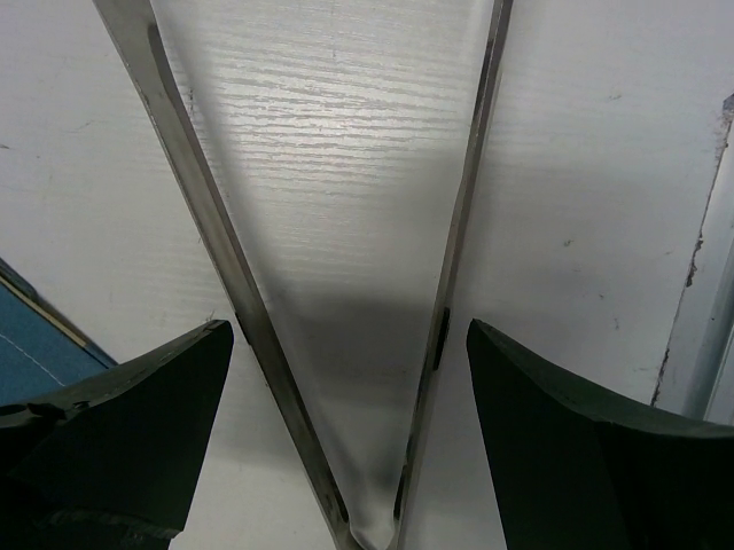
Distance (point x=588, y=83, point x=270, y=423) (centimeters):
16.3
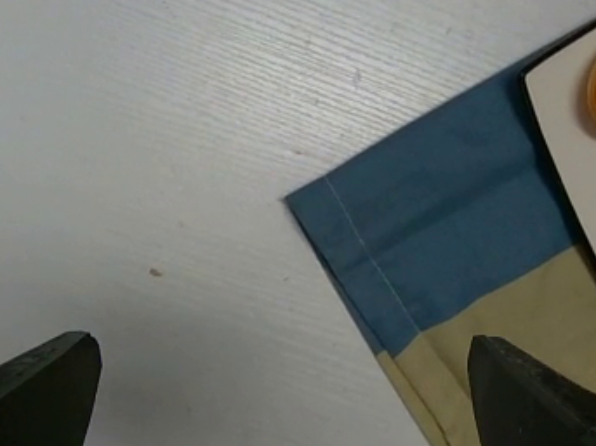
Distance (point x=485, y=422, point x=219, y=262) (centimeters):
25.4
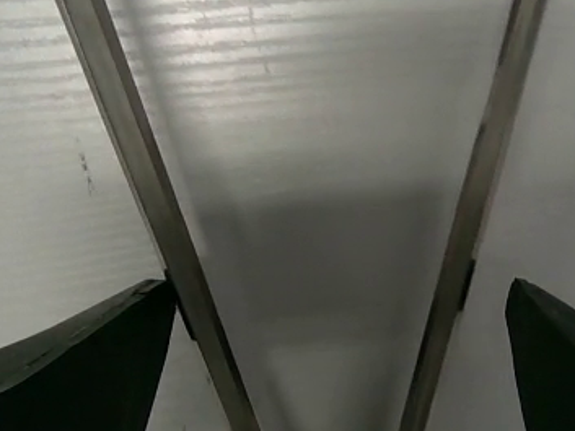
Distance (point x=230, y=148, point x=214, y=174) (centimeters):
0.8
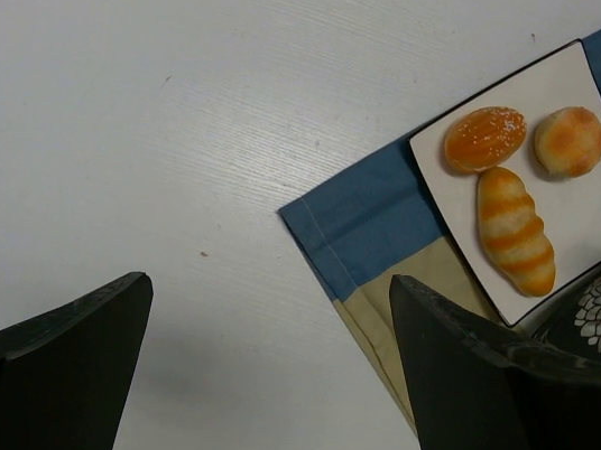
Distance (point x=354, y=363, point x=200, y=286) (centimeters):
17.0
